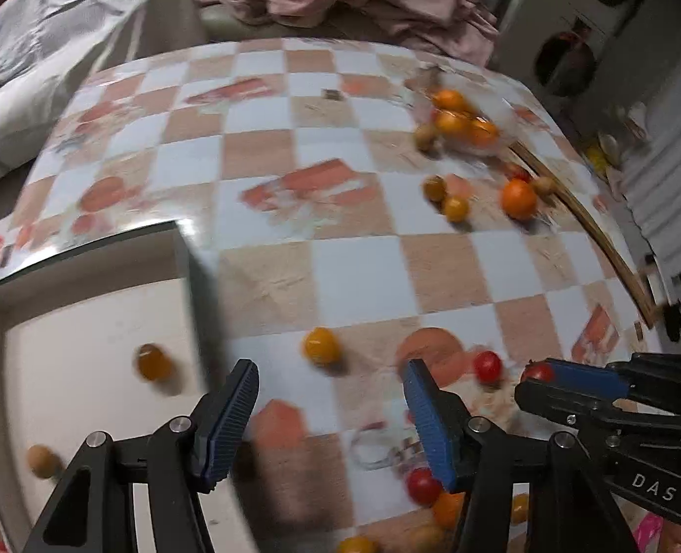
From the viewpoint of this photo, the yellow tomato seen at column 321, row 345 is 16.4 cm away.
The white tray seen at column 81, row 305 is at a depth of 15.8 cm.
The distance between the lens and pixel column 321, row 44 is 34.3 cm.
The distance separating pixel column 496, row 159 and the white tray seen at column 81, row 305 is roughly 41.5 cm.
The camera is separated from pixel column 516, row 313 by 21.3 cm.
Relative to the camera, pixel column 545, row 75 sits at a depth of 119.5 cm.
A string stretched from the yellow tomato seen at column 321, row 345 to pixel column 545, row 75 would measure 202.1 cm.
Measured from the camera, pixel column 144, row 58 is 30.1 cm away.
